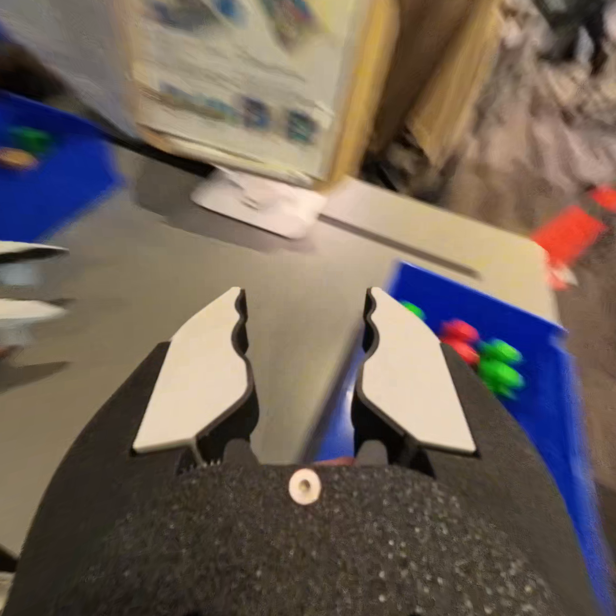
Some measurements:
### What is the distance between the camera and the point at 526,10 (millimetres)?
That's 1309 millimetres.

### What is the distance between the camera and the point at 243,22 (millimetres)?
That's 318 millimetres.

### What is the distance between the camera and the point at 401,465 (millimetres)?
That's 67 millimetres.

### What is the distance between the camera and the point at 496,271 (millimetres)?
That's 503 millimetres.

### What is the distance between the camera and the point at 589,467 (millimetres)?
That's 1013 millimetres.

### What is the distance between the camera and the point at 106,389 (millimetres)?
That's 319 millimetres.

